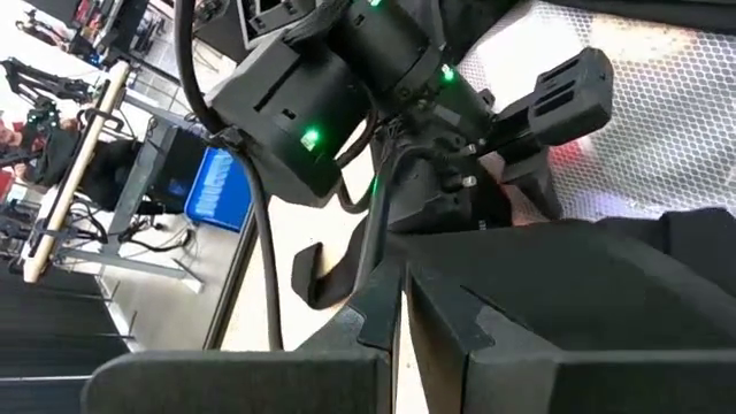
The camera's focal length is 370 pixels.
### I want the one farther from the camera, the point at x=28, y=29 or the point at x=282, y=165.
the point at x=28, y=29

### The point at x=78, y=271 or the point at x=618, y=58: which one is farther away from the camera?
the point at x=78, y=271

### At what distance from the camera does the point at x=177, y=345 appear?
approx. 2.56 m

